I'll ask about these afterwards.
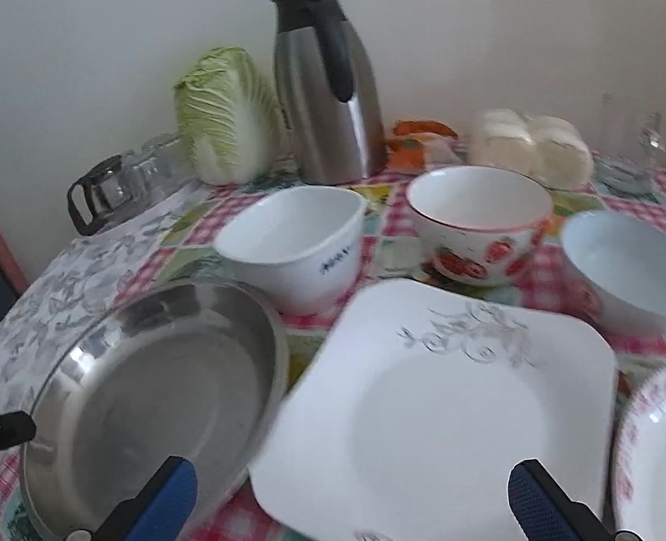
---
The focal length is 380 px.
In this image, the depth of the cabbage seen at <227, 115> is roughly 47 cm.
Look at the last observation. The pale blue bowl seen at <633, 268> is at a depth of 22 cm.
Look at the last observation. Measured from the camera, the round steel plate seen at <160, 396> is 25 cm away.
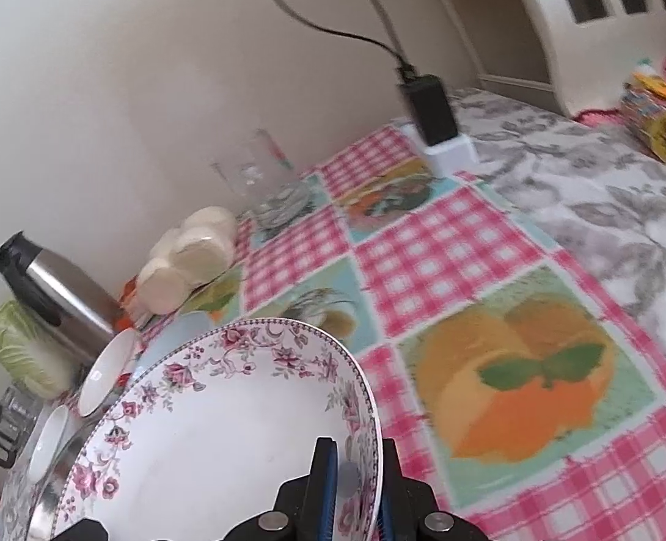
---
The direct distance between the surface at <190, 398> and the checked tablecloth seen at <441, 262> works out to 19 cm.
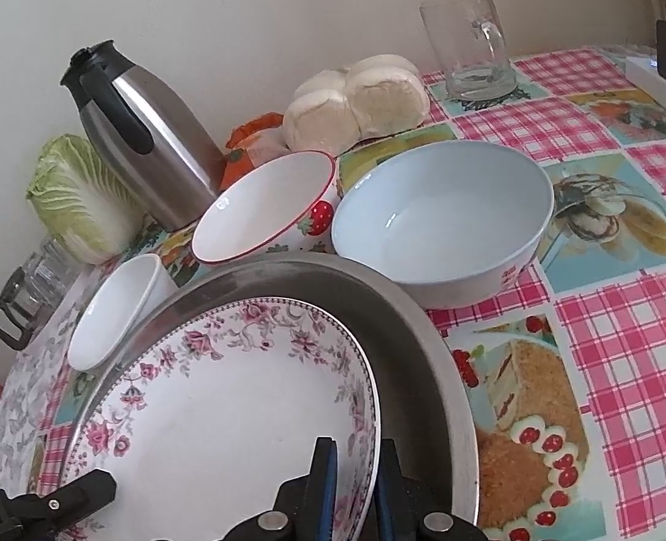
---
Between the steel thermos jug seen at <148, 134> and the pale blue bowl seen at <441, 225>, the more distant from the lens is the steel thermos jug.
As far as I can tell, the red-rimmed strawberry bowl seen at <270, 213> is 28 cm from the camera.
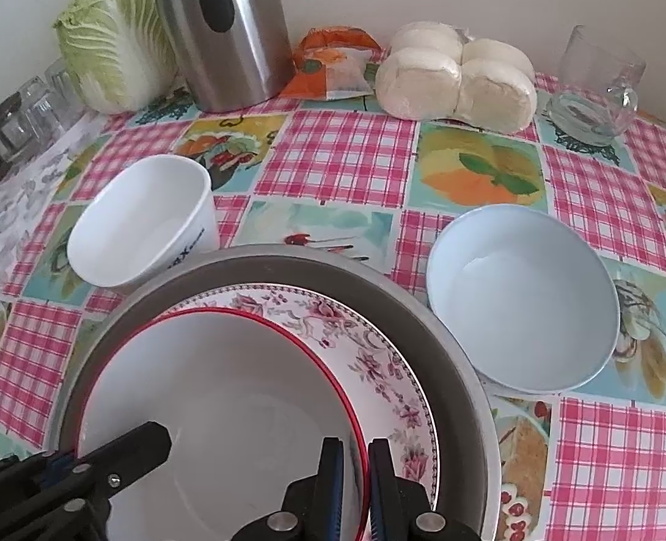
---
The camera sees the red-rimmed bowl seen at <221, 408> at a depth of 15 cm.
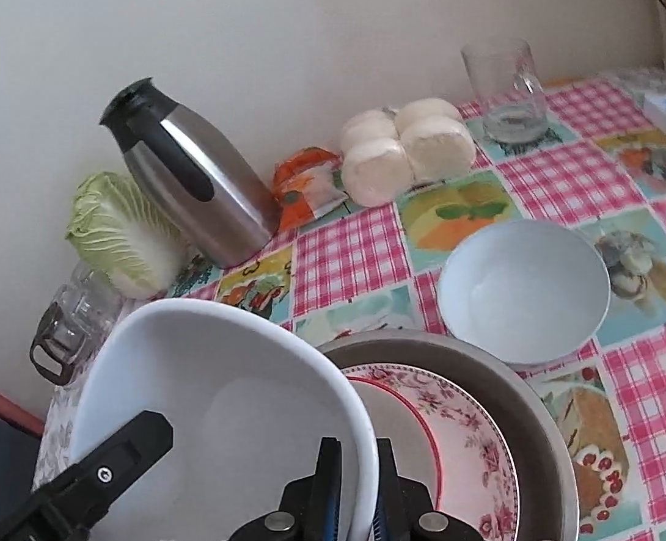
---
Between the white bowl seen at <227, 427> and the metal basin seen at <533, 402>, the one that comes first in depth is the white bowl.
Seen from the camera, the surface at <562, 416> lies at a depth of 19 cm.
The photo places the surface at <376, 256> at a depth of 37 cm.
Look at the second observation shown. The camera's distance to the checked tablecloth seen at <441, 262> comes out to 27 cm.
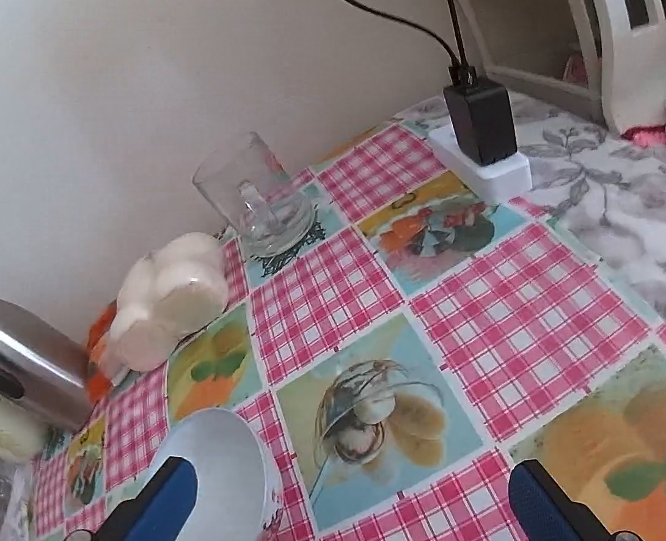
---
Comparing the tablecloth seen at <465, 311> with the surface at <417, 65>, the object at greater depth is the surface at <417, 65>.
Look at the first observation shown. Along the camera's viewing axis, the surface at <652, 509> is 11 cm out.
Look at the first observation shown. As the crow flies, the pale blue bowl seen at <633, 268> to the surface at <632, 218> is 4 cm.
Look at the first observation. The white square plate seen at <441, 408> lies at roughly 19 cm from the camera.
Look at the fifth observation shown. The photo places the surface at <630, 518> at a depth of 13 cm.
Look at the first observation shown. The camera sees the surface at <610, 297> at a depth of 17 cm.
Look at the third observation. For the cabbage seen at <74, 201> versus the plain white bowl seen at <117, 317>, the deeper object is the cabbage.
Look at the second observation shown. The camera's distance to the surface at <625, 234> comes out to 19 cm.
